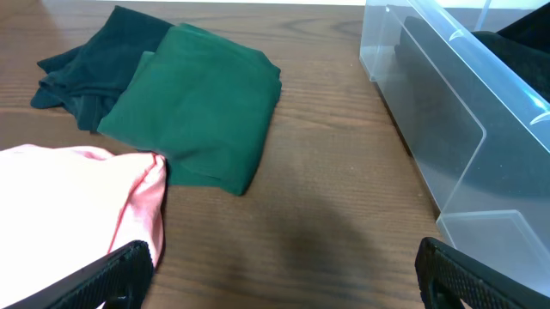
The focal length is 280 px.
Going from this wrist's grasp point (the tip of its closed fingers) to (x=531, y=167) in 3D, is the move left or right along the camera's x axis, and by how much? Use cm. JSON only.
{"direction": "right", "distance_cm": 12.2}

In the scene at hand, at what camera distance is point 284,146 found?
0.964ft

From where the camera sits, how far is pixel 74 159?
0.745 feet

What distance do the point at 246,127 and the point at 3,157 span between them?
19.8 centimetres

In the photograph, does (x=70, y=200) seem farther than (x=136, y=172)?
No

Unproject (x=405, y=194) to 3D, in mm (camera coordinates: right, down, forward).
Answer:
(117, 36, 254)

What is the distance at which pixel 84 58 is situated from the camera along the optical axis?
340 mm

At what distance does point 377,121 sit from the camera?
0.319 metres

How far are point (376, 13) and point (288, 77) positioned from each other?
0.130 meters

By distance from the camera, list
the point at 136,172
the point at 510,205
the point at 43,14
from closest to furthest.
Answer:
the point at 510,205 < the point at 136,172 < the point at 43,14

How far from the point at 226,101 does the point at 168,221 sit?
118 millimetres

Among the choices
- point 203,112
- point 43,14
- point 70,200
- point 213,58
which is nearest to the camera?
point 70,200

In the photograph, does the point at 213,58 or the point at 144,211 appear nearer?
the point at 144,211

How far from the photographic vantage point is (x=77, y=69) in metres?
0.329

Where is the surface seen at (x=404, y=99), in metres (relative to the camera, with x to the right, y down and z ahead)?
(0.125, -0.054, 0.273)

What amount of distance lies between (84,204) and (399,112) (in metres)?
0.296

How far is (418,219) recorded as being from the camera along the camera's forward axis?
23.8cm

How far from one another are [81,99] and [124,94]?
0.124 metres

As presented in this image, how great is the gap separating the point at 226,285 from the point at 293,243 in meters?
0.060

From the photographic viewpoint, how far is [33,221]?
185 millimetres

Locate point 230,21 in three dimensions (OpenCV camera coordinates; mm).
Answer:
(-82, -236, 491)

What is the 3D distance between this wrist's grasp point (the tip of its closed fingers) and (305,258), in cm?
13.2

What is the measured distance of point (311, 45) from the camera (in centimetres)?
43.4

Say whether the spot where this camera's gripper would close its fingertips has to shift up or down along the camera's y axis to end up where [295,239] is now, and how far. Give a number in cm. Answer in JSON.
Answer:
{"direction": "down", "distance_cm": 3.5}

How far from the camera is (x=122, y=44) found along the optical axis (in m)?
0.360

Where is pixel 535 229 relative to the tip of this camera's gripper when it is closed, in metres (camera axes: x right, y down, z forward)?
(0.129, 0.003, 0.042)

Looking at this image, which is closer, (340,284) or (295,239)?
(340,284)
